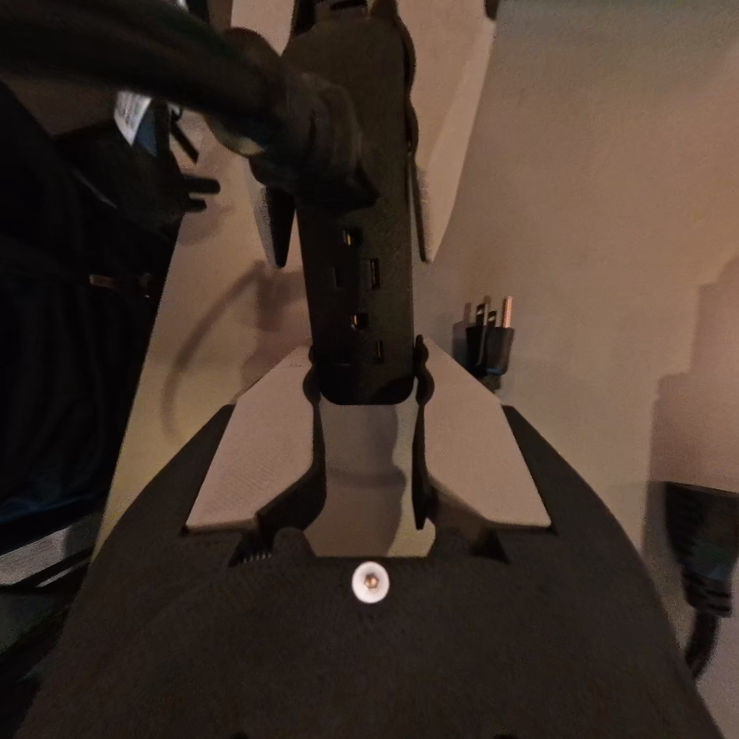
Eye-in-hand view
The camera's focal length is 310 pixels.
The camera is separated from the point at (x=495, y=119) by nine inches.
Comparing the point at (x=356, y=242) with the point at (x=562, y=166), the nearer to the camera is the point at (x=356, y=242).
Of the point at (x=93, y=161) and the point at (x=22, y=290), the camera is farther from the point at (x=93, y=161).
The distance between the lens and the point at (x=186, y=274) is nine inches.
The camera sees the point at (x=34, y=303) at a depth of nine inches.
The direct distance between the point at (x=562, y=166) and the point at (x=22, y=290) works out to fifteen inches.
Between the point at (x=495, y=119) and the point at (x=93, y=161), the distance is eighteen inches.
